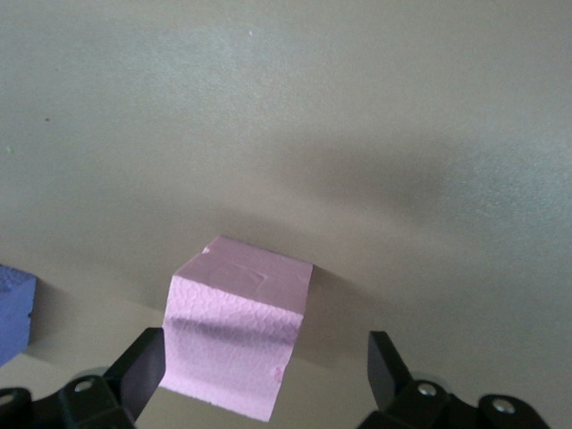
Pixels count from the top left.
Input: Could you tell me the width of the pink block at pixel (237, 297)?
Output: 5.7 centimeters
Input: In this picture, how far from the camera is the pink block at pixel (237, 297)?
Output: 14.7 centimeters
